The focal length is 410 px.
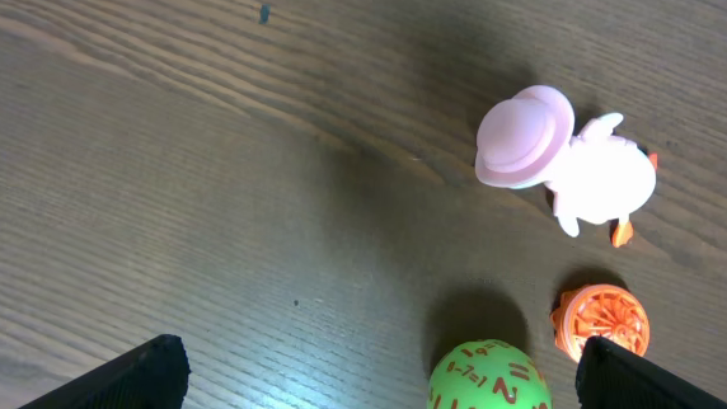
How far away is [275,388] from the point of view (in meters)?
0.255

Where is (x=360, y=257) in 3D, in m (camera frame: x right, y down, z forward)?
(-0.002, 0.034, 0.268)

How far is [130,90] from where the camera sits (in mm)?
284

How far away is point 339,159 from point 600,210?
166 millimetres

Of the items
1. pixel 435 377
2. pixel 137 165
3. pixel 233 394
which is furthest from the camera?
pixel 137 165

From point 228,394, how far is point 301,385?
0.046 m

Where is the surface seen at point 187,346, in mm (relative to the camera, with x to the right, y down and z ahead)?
(-110, 89, 259)

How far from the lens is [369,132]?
0.280 meters

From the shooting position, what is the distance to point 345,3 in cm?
29.4

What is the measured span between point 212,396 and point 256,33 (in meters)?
0.242

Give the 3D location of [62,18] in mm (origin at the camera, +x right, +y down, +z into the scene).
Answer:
(-208, -129, 291)

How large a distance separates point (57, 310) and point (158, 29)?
0.646 feet

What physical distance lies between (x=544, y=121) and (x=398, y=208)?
10.3cm

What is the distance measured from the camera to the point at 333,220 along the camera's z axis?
0.271 m

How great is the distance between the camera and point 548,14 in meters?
0.294

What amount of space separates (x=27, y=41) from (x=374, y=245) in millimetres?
276

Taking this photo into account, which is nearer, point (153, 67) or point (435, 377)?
point (435, 377)

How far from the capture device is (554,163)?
0.225 metres

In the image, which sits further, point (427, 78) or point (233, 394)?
point (427, 78)

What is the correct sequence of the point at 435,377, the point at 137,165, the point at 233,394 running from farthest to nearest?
the point at 137,165
the point at 233,394
the point at 435,377

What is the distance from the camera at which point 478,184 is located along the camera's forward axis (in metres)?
0.275

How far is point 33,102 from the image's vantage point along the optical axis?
0.282 meters
